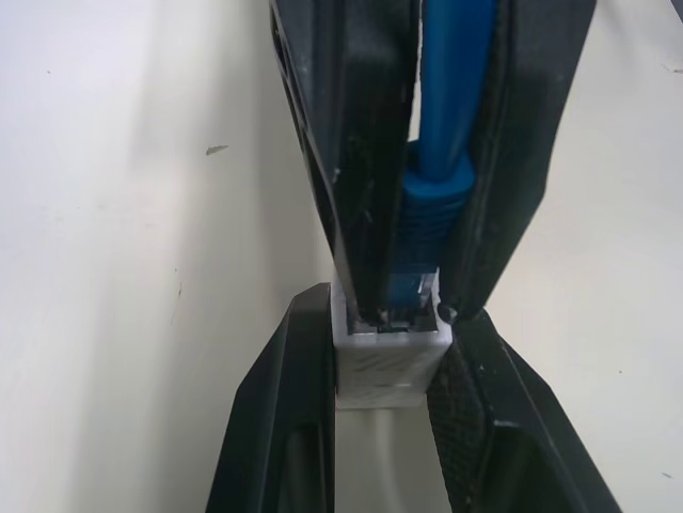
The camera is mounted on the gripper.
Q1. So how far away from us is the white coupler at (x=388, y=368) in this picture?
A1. That's 77mm.

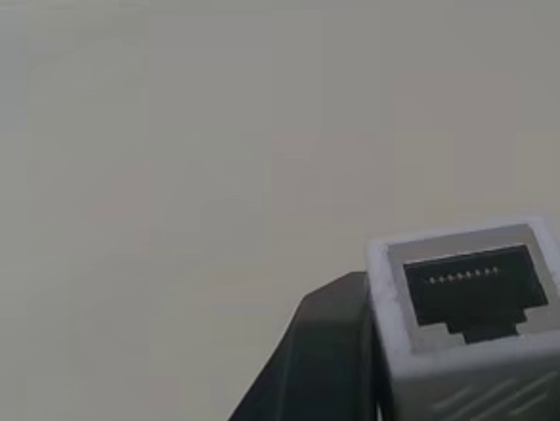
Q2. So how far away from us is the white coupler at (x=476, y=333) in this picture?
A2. That's 71mm.

